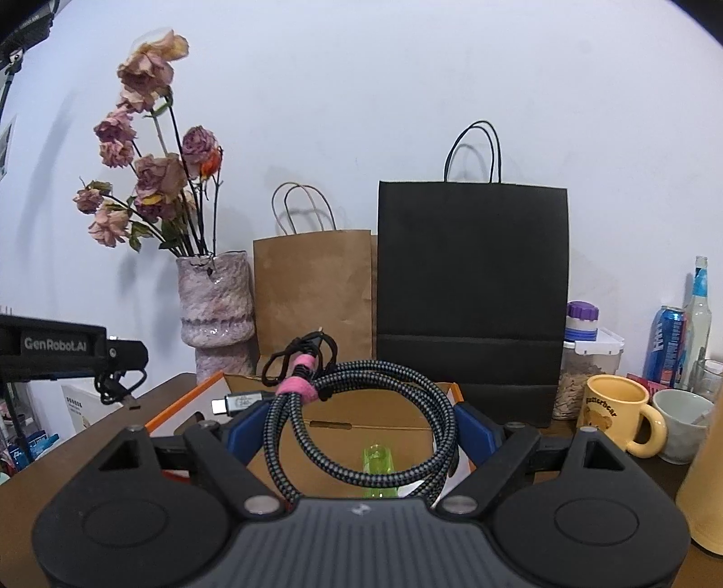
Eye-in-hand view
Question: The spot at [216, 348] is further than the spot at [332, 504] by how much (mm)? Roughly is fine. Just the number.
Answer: 458

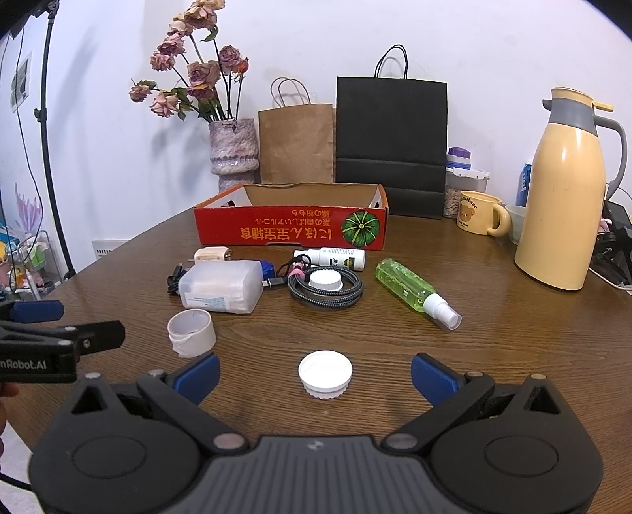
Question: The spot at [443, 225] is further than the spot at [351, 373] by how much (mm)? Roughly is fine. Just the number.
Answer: 376

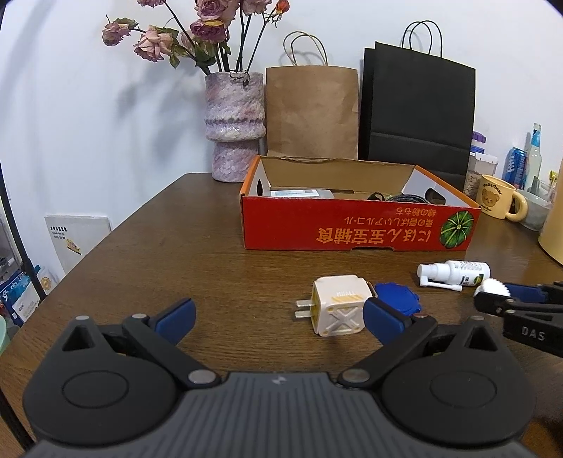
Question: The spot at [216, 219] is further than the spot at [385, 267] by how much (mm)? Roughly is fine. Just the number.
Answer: 108

